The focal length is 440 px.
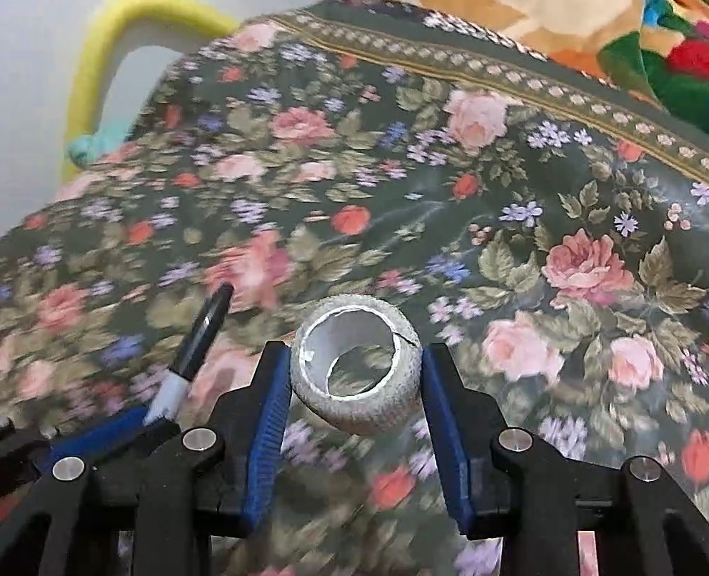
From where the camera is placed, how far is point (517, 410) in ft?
0.712

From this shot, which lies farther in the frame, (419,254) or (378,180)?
(378,180)

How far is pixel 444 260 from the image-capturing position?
0.918ft

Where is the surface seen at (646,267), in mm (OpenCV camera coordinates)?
(180, -9, 230)

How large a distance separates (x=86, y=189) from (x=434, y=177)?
1.011ft

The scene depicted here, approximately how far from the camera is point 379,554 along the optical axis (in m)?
0.188

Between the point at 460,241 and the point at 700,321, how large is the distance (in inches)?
6.66

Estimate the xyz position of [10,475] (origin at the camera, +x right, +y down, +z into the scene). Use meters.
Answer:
(-0.134, 0.078, 0.122)

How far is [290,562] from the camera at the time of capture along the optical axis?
19.2 centimetres

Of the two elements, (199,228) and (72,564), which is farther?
(199,228)

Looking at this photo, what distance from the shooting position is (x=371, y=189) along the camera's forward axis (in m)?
0.323

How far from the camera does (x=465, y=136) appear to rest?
0.309m

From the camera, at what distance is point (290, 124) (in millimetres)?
380

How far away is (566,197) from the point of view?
256mm

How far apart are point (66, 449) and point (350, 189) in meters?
0.257

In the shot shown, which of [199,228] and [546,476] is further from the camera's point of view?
[199,228]

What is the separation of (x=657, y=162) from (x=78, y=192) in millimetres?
469

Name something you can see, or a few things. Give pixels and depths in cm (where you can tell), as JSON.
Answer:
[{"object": "silver-grey tape roll", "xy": [357, 384]}, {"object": "bedspread", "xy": [614, 276], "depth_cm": 24.0}, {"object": "yellow foam hoop", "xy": [104, 23]}]
